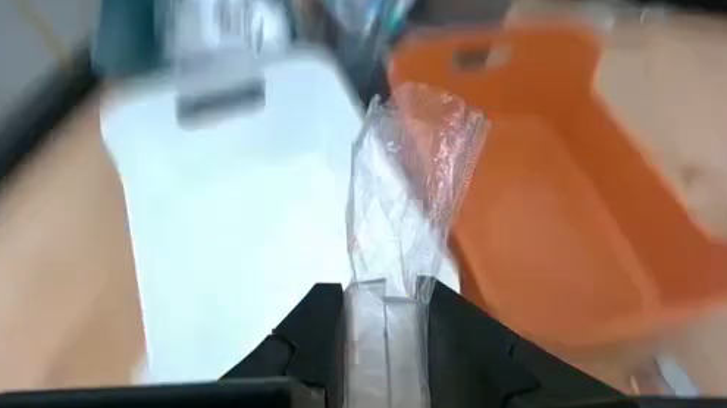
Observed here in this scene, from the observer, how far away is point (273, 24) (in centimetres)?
36.1

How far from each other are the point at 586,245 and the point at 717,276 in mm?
71

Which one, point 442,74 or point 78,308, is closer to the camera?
point 78,308

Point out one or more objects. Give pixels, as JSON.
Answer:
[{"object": "clear crinkly packet", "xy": [409, 176]}]

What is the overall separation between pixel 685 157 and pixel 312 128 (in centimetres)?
26.9

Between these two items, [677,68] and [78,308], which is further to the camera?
[677,68]

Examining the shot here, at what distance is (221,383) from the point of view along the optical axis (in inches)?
1.48

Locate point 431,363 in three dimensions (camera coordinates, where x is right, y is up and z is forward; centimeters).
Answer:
(1.3, -3.0, 9.1)

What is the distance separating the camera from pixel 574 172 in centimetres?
33.7

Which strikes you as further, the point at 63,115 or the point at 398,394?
the point at 63,115

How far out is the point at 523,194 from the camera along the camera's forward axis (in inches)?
12.89

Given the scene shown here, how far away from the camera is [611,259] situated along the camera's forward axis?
0.297m

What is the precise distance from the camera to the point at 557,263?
0.295 meters

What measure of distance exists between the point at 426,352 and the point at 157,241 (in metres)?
0.234

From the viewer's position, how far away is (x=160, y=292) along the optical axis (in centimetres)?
24.2

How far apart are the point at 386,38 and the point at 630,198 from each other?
22.2 cm

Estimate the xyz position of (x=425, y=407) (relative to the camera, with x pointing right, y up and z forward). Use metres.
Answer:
(0.012, -0.039, 0.090)

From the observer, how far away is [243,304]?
0.901 ft
